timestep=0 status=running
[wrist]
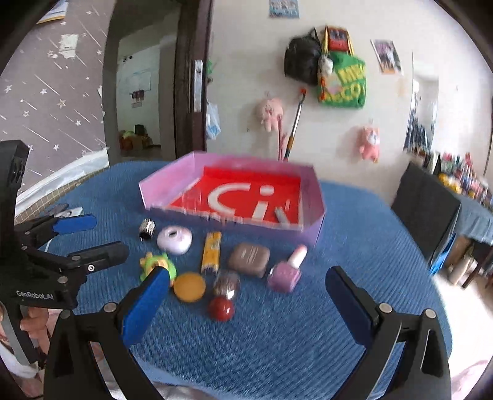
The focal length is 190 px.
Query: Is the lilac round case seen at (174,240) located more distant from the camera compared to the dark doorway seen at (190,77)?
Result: No.
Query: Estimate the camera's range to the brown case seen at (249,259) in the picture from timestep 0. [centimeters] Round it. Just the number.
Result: 23
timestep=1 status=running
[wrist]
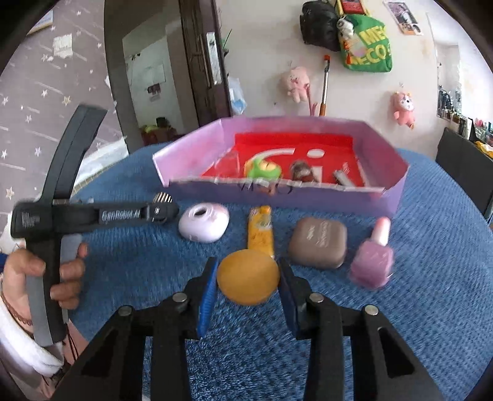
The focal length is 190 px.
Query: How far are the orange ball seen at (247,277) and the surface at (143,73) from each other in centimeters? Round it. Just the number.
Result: 518
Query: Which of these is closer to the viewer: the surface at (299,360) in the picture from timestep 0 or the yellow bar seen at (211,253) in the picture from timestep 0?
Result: surface at (299,360) in the picture from timestep 0
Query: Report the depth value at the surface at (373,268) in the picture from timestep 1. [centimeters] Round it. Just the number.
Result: 11
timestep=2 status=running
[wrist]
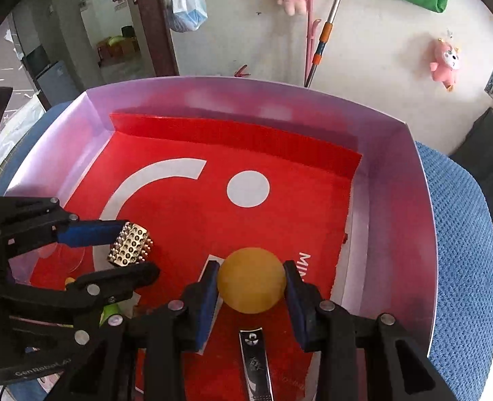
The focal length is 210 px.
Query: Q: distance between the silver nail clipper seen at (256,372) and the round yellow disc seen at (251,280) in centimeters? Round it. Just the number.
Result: 5
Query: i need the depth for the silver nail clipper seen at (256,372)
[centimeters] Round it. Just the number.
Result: 8
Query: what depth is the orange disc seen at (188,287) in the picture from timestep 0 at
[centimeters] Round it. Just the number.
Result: 19
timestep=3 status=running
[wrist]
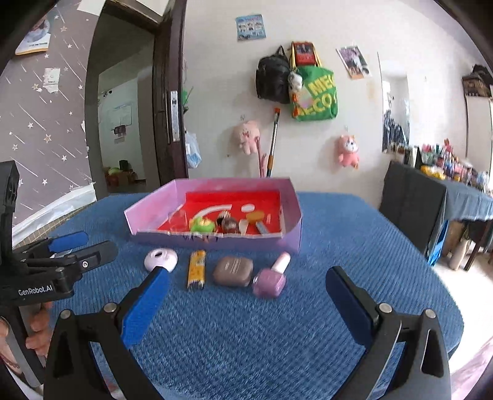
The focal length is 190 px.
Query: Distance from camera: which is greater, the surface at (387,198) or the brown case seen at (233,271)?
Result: surface at (387,198)
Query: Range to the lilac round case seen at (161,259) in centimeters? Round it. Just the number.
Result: 25
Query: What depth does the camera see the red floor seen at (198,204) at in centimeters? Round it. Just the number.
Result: 48
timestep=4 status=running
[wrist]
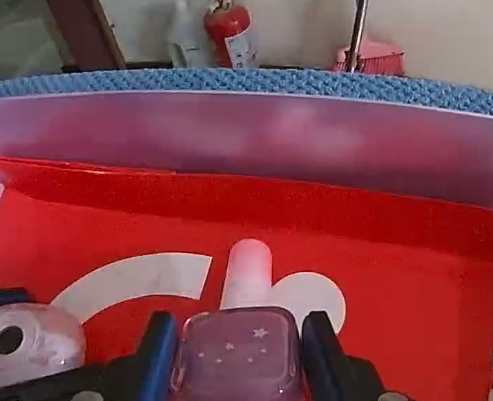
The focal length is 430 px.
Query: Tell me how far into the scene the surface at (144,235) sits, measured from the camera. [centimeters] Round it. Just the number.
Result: 19
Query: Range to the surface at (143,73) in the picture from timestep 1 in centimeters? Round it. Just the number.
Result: 310
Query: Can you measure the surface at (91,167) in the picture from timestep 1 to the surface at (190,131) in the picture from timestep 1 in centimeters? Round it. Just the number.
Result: 107
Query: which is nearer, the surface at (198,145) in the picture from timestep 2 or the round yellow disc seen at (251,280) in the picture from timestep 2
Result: round yellow disc seen at (251,280) in the picture from timestep 2
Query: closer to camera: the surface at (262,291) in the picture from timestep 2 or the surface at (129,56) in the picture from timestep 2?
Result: surface at (262,291) in the picture from timestep 2
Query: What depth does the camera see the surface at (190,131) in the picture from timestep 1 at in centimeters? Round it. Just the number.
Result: 145
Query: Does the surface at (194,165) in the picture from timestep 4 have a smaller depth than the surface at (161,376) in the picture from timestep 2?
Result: No.
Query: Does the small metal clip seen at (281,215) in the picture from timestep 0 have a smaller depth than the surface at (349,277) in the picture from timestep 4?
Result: No.
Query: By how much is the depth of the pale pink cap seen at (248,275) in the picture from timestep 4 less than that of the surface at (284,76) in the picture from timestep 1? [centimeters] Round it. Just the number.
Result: 79
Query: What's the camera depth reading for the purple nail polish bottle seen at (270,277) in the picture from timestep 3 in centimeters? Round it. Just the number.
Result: 22
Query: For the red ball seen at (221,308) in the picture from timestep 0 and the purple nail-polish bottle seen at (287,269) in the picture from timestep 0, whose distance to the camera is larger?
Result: purple nail-polish bottle
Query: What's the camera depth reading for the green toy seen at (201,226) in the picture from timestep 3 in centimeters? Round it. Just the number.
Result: 32
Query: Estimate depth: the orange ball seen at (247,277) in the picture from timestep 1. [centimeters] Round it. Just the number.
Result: 11
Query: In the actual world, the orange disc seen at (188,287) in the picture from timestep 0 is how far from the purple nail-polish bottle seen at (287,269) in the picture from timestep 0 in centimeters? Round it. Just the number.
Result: 12
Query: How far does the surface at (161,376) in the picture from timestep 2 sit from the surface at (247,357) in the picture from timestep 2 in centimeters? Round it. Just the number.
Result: 7
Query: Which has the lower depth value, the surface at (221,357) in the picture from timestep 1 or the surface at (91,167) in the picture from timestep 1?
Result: surface at (221,357) in the picture from timestep 1
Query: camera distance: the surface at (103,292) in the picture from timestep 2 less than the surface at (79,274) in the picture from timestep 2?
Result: Yes.
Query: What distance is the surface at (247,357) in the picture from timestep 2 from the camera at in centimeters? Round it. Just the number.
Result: 9
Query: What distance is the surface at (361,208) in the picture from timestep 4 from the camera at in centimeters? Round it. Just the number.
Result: 15
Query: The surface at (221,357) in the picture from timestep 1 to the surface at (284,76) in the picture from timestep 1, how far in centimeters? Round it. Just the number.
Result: 128
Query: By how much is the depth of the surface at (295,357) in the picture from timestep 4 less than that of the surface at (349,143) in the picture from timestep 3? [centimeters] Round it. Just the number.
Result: 98
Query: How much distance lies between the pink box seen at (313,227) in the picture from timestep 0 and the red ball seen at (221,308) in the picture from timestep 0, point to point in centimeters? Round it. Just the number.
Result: 17
